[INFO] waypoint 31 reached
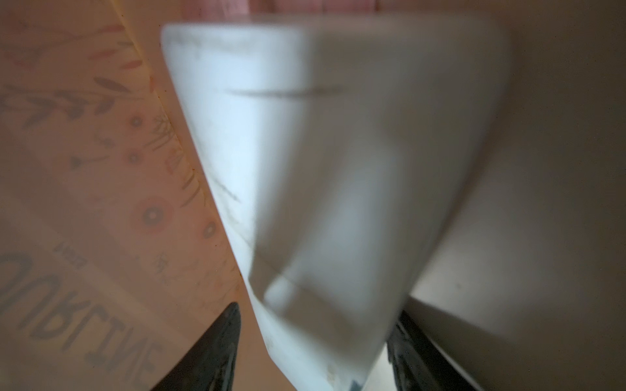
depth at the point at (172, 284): 19 cm
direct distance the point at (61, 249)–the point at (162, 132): 9 cm
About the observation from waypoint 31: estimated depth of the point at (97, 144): 14 cm
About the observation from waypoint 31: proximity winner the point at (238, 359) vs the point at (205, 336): The point at (205, 336)
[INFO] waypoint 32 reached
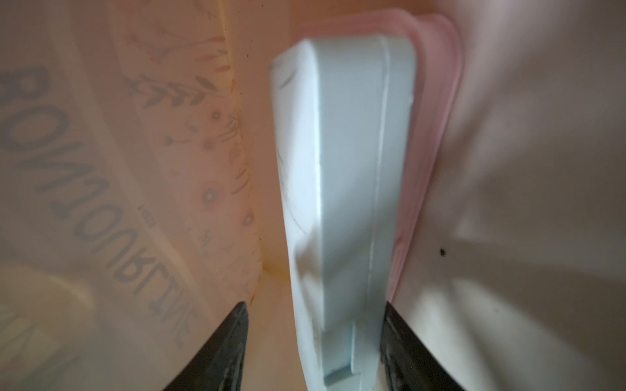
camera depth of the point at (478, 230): 8 cm
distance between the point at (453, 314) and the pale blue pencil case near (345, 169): 8 cm
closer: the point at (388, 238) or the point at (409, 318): The point at (388, 238)
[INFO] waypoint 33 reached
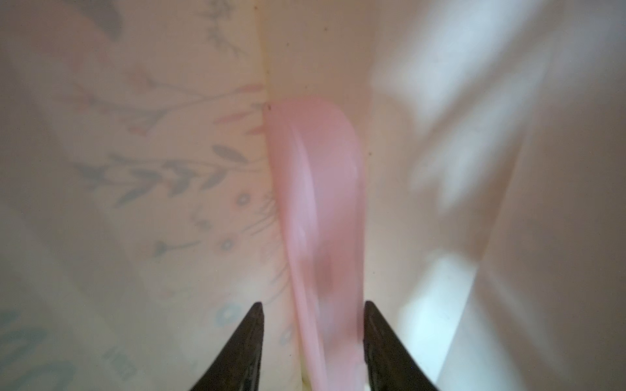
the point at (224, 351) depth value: 7 cm
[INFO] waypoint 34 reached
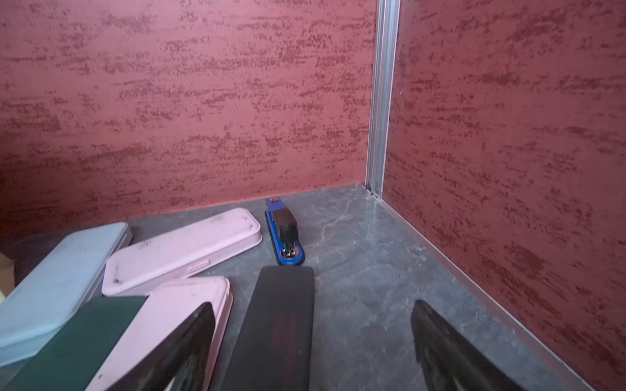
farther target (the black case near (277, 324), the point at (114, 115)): The point at (114, 115)
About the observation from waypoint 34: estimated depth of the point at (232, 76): 42 cm
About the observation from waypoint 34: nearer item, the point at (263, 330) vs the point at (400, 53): The point at (263, 330)
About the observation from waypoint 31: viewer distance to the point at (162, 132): 18 cm
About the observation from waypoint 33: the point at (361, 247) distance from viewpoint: 14 cm
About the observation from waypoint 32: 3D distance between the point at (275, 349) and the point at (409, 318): 16 cm
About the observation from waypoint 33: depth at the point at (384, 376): 7 cm
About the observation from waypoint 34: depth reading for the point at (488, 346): 21 cm
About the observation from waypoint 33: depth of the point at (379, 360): 7 cm
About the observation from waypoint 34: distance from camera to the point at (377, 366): 20 cm
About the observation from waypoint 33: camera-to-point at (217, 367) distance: 6 cm
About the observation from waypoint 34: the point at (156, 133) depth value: 43 cm
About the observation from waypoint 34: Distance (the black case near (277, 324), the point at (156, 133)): 41 cm
